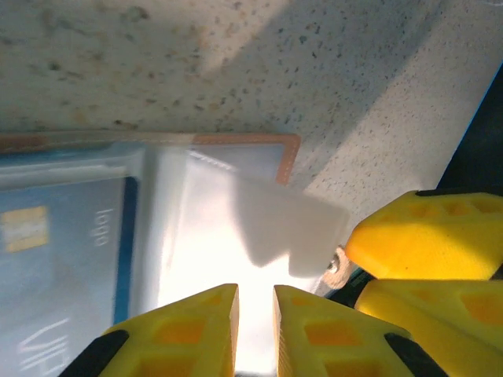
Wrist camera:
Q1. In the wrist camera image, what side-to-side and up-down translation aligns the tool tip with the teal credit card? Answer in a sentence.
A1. To face the teal credit card head-on, the hand should translate 4.7 centimetres to the left and 2.6 centimetres up.

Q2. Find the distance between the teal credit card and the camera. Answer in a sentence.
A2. The distance between the lens and the teal credit card is 7.5 centimetres.

